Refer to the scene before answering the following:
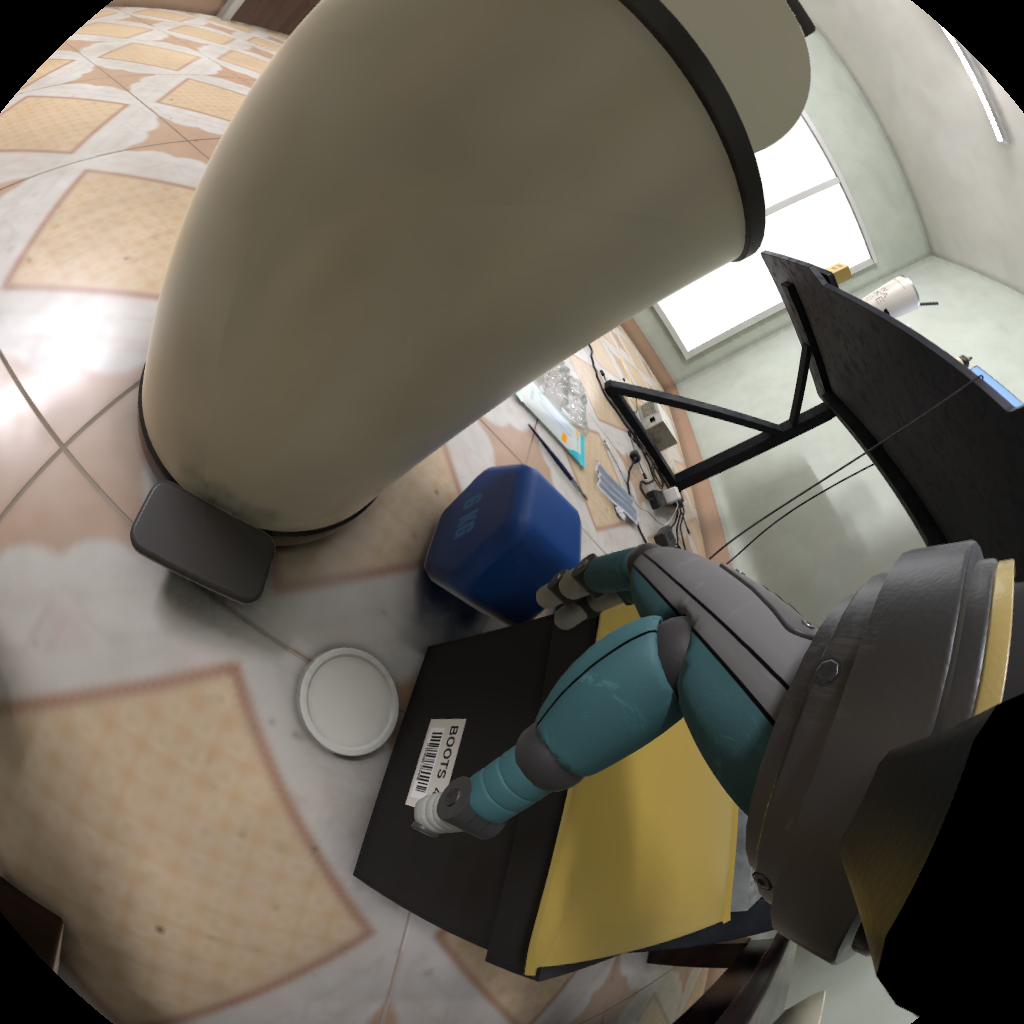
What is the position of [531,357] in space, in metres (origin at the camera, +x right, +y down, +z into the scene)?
(0.008, -0.065, 0.157)

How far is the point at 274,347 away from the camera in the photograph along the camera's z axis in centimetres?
11.9

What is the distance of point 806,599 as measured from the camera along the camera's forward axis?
103.1 cm

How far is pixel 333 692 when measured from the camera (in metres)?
0.244

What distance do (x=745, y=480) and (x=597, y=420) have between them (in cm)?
102.9

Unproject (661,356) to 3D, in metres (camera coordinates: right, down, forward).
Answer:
(1.034, -1.075, 2.426)

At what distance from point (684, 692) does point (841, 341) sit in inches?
44.11

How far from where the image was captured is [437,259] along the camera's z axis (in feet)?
0.324

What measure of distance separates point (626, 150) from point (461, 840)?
30.7 cm

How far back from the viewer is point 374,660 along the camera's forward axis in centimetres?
28.0

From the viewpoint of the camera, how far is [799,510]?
1255mm

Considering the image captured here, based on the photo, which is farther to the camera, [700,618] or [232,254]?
[232,254]

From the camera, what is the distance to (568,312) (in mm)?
131

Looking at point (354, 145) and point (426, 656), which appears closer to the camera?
point (354, 145)

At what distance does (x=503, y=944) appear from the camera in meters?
0.100

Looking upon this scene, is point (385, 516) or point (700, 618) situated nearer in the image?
point (700, 618)

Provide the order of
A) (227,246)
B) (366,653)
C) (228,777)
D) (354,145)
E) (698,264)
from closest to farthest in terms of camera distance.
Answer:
(354,145) < (227,246) < (698,264) < (228,777) < (366,653)

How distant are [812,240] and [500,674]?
2978 mm

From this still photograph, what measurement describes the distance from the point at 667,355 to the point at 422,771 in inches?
108.90

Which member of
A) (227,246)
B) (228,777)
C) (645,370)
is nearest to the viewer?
(227,246)

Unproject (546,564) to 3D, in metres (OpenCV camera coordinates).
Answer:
(0.028, 0.042, 0.314)

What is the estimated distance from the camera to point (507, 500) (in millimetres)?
317

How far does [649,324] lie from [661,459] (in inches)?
59.78
